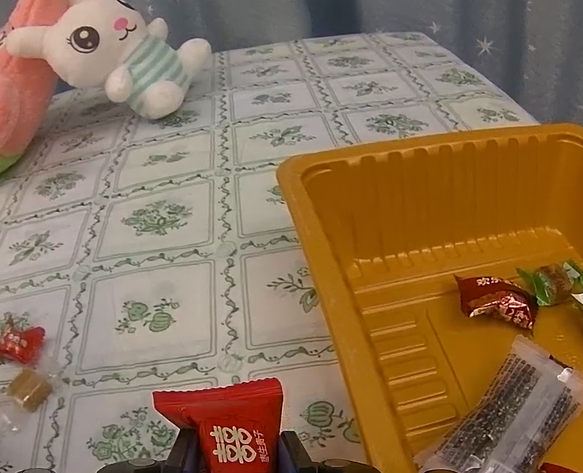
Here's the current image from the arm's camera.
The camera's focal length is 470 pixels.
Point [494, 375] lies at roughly 22 cm from the camera.
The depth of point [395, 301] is 26 cm.
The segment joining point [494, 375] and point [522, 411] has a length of 4 cm.
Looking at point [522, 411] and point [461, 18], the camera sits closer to point [522, 411].
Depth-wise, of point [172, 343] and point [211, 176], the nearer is point [172, 343].
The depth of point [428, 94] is 46 cm.
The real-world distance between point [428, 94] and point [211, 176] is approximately 24 cm.
